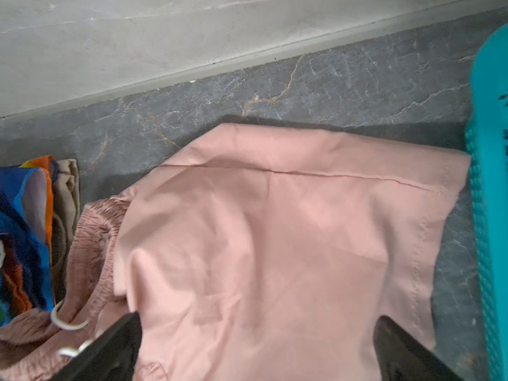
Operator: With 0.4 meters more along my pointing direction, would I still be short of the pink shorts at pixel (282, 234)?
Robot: no
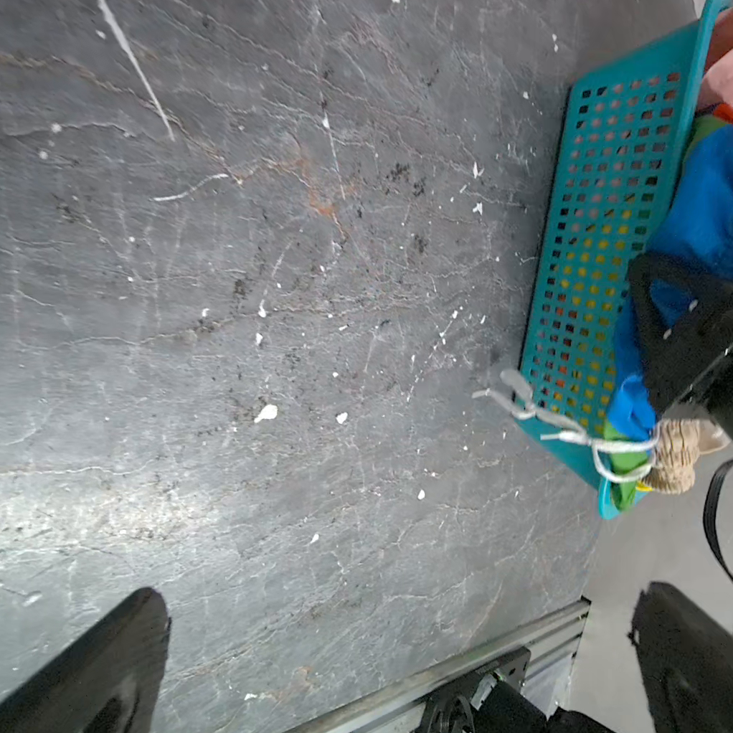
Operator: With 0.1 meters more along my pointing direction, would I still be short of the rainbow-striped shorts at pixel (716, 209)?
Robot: yes
